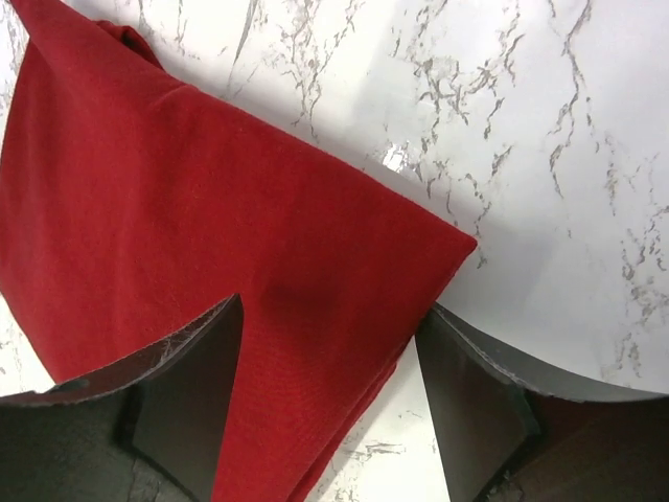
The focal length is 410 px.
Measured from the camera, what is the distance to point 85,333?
21.6 cm

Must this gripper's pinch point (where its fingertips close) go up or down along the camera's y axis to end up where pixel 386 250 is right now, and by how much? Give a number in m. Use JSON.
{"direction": "up", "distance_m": 0.021}

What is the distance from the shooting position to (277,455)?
17.1cm

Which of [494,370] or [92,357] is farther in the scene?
[92,357]

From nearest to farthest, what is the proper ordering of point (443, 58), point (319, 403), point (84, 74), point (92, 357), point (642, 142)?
point (642, 142) < point (443, 58) < point (319, 403) < point (84, 74) < point (92, 357)

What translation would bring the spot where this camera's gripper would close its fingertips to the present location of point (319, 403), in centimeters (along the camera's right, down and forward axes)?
(-0.3, 3.7, 0.6)

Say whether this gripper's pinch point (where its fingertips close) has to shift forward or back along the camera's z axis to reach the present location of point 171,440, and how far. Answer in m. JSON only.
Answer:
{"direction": "back", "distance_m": 0.063}

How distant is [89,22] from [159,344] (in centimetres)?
17.5

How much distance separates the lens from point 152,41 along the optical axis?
0.197m

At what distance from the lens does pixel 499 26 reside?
124 millimetres

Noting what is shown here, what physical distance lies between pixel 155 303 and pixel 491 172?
15.0 cm

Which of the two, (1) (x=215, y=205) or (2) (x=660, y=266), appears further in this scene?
(1) (x=215, y=205)

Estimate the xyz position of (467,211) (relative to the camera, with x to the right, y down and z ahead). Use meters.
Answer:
(0.046, -0.014, 0.138)

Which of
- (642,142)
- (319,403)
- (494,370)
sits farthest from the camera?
(319,403)

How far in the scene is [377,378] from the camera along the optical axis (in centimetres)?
14.7

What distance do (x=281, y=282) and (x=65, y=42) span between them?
152 mm

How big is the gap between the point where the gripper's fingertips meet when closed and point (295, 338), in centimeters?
1.8

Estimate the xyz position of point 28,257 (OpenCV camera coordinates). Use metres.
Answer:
(-0.178, 0.003, 0.236)

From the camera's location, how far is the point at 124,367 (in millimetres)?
86

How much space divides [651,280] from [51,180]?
0.266 meters

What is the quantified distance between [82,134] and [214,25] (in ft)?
0.276

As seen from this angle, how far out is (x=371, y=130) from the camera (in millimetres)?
150

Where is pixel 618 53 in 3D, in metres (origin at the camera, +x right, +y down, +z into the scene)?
(0.078, -0.054, 0.111)

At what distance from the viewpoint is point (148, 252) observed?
0.180 metres

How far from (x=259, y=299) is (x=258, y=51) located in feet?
0.333

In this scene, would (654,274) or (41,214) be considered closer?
(654,274)

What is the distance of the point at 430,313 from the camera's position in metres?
0.131
